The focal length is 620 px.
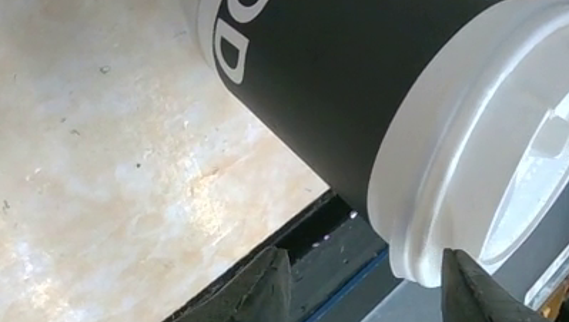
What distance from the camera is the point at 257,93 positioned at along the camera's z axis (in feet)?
0.624

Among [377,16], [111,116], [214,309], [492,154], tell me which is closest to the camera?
[214,309]

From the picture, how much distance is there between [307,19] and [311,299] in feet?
0.790

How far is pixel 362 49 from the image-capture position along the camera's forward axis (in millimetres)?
156

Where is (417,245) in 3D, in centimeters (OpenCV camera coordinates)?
(3.2, 2.0, 14.3)

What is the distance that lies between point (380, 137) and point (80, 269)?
14.4cm

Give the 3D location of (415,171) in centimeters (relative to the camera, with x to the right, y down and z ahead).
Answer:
(3.0, 0.2, 13.8)

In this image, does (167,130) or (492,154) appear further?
(167,130)

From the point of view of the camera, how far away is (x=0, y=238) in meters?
0.210

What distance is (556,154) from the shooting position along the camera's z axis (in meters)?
0.143

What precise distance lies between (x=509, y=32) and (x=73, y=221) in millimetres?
162

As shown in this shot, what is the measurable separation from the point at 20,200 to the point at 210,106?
7.3cm

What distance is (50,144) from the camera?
203mm

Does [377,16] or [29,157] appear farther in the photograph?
[29,157]

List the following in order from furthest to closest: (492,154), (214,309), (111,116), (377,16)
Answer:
1. (111,116)
2. (377,16)
3. (492,154)
4. (214,309)

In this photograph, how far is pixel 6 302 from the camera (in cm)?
22.5

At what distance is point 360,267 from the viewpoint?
0.400 metres

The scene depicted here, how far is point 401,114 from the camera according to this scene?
0.468 feet

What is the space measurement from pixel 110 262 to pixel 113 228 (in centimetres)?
1.7

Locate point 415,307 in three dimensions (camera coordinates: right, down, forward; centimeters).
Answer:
(11.1, 12.3, 50.6)

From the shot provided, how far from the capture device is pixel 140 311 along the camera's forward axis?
0.906 feet

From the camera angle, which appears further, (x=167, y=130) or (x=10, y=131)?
(x=167, y=130)

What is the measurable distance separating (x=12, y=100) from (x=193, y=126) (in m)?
0.068
